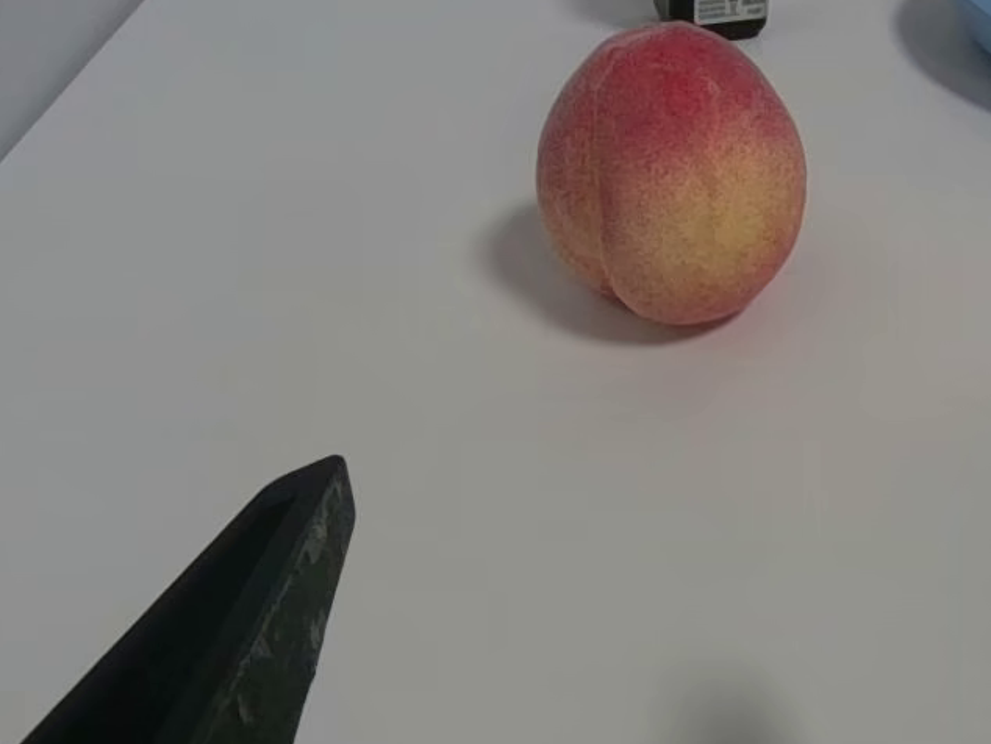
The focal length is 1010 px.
Operator: How wide is the peach seen at (669, 180) where the fingers would close on it?
A: 7 cm B: 27 cm C: 14 cm D: 53 cm
Robot: A
Operator: The peach seen at (669, 180) is how far from the camera?
A: 42 cm B: 24 cm
Robot: B
